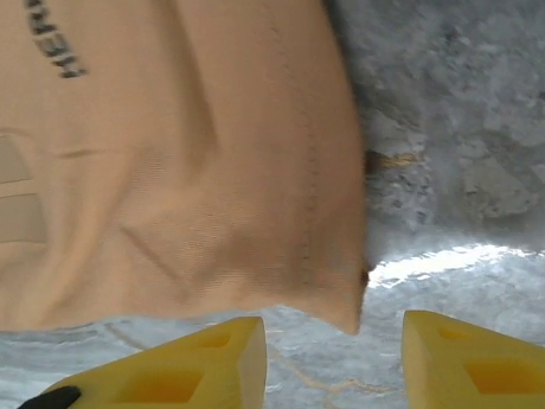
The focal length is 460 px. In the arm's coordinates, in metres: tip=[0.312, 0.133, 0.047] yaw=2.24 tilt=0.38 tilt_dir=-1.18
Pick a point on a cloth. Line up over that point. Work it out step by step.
Cloth: pixel (154, 141)
Where the gripper would land: (356, 292)
Offset right in the picture: about -0.062 m
Offset up in the picture: about 0.028 m
Picture right, in the arm's axes = (cos(yaw), sin(yaw)) = (cos(2.24), sin(2.24)) = (-0.620, 0.784)
Picture up, in the arm's axes = (-sin(yaw), cos(yaw)) = (-0.784, -0.620)
Move = offset right * picture right + offset up * picture up = -0.062 * (-0.620, 0.784) + 0.028 * (-0.784, -0.620) = (0.016, -0.066) m
Target = tip + move = (0.312, 0.133) + (0.016, -0.066) = (0.328, 0.067) m
Distance to move = sqrt(0.016^2 + (-0.066)^2) = 0.068 m
Lined up before the move (within 0.02 m)? 0.068 >= 0.02, so no
